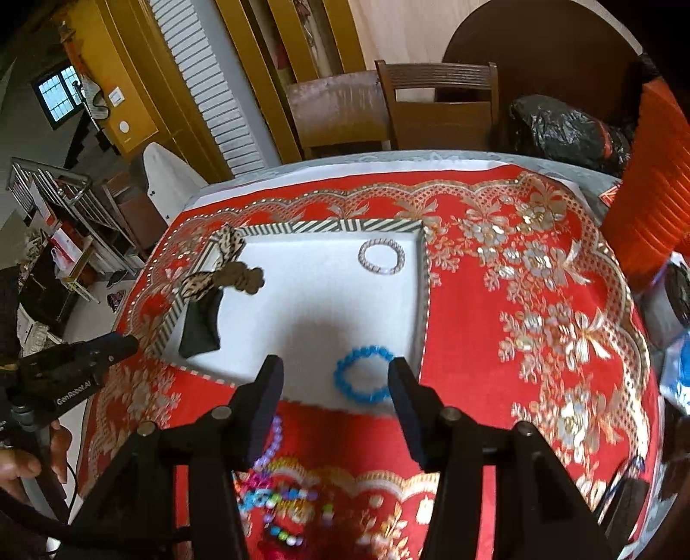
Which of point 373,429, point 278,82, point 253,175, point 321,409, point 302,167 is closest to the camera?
point 373,429

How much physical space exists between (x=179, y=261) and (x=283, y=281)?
0.855ft

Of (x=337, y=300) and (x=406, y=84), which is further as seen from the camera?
(x=406, y=84)

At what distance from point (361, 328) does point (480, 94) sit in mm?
881

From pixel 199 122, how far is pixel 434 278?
1157 mm

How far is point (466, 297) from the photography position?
273mm

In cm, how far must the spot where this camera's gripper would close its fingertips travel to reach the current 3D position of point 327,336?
15.7

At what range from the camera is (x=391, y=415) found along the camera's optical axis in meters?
0.215

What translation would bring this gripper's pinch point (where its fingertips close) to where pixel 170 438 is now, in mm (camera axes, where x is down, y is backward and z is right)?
(11, 64, -54)

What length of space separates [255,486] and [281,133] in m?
1.121

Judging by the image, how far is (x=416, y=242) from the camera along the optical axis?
0.325 m

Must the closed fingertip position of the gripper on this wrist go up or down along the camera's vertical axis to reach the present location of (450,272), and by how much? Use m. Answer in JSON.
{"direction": "up", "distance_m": 0.062}

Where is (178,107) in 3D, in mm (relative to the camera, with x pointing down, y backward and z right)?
(-795, -764, -656)

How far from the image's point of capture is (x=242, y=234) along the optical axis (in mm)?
396

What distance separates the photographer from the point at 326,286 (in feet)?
1.060

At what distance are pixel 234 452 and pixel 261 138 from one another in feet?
4.091

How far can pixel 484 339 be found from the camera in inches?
9.45

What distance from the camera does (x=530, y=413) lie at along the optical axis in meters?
0.184

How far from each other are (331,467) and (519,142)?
836 millimetres

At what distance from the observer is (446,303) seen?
275 millimetres

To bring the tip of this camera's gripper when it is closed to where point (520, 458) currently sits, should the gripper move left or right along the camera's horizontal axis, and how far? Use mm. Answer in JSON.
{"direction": "right", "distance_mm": 54}

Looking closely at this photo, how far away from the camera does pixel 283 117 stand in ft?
2.808

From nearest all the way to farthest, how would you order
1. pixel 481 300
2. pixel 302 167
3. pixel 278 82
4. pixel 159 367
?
pixel 481 300
pixel 159 367
pixel 302 167
pixel 278 82

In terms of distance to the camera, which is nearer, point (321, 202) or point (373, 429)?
point (373, 429)

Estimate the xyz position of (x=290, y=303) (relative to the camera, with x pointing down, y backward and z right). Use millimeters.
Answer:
(11, -322, -52)

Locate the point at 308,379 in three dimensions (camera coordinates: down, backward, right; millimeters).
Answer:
(88, -263, -26)
